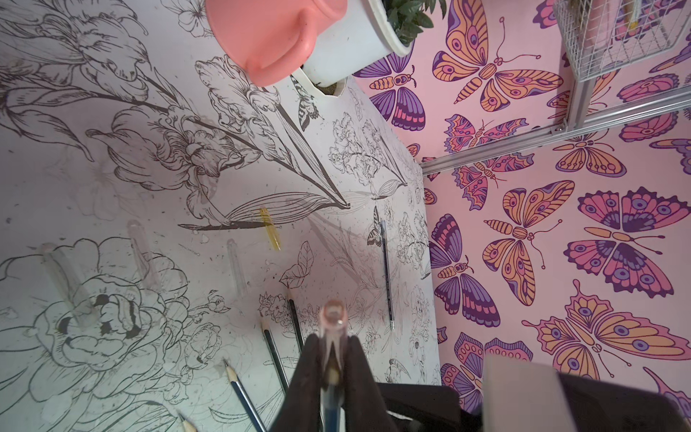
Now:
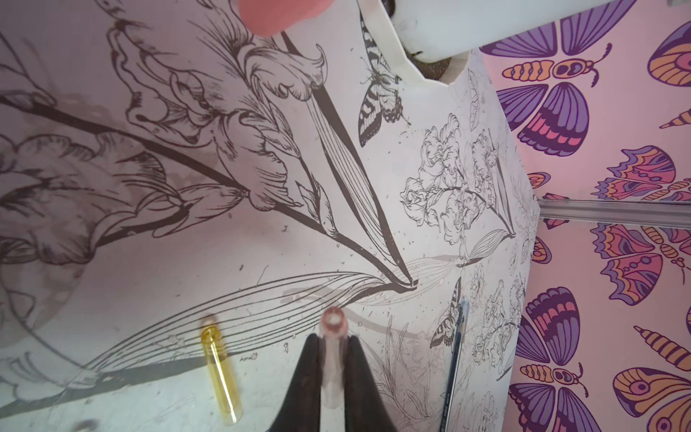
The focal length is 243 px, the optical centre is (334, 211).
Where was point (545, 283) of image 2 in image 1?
[437, 215]
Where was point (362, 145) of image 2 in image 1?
[303, 130]
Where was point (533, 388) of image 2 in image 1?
[447, 283]
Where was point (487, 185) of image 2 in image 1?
[378, 152]
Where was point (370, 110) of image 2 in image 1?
[303, 113]
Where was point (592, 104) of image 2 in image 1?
[419, 96]
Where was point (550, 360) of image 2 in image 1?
[451, 261]
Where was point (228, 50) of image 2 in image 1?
[243, 94]
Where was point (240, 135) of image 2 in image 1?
[254, 128]
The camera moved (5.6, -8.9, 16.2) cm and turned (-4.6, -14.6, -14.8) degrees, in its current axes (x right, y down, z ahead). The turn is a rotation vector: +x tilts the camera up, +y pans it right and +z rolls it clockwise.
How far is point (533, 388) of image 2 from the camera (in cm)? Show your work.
In image 1: (447, 283)
Lens distortion: small, but non-square pixels can throw off triangulation
Estimated depth ≈ 51.6 cm
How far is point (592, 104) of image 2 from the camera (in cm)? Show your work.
In image 1: (419, 96)
Lens distortion: small, but non-square pixels can throw off triangulation
Estimated depth ≈ 35.1 cm
